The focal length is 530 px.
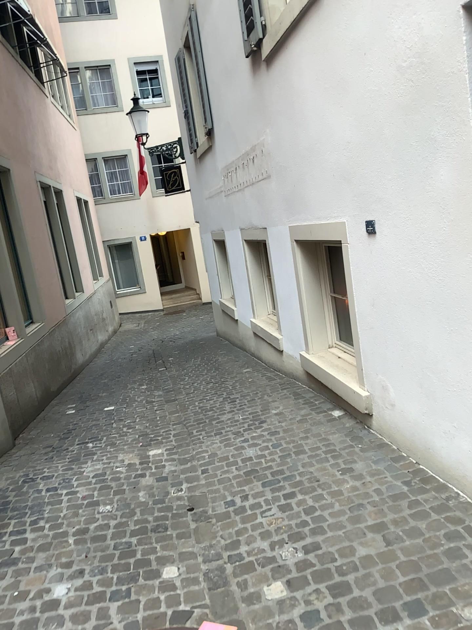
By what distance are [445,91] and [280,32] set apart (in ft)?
6.83

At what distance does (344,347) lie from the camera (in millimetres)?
4301

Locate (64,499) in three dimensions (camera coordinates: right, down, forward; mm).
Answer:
(-1079, 1207, 3316)

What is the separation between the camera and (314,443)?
3.59m

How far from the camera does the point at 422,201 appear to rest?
2.47 metres

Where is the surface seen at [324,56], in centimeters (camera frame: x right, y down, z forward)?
(54, -152, 318)

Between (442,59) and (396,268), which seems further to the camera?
(396,268)

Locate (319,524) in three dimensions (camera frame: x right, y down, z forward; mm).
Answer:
(420, 1071, 2607)

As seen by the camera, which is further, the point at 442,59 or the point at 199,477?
the point at 199,477

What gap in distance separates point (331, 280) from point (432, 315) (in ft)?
6.13

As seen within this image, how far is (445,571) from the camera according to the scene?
6.95 ft

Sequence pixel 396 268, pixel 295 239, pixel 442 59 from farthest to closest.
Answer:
pixel 295 239 → pixel 396 268 → pixel 442 59

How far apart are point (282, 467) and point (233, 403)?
5.55 ft

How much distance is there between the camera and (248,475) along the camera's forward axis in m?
3.31

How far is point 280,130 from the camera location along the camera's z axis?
427 centimetres

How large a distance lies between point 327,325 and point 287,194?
1168 millimetres

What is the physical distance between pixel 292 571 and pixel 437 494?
0.86 metres

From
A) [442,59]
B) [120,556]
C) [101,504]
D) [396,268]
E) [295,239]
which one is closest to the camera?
[442,59]

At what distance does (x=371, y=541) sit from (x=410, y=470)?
0.68 m

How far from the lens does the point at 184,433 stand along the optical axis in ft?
14.2

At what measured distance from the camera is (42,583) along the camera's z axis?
2.47m

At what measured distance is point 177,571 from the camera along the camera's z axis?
246 cm

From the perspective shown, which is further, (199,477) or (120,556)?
(199,477)
